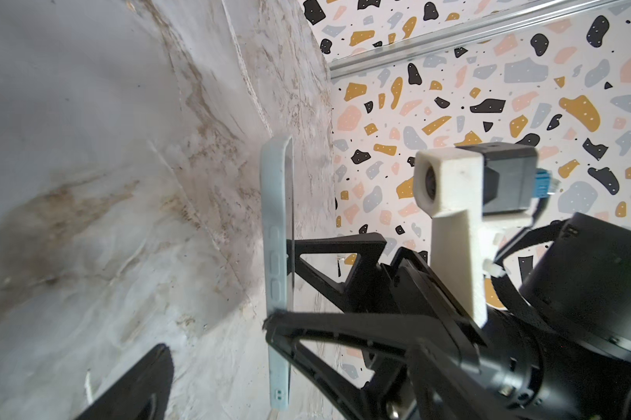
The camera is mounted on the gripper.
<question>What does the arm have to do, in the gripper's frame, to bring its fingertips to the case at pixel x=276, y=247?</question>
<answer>Left 0.5cm, up 1.6cm, forward 4.4cm</answer>
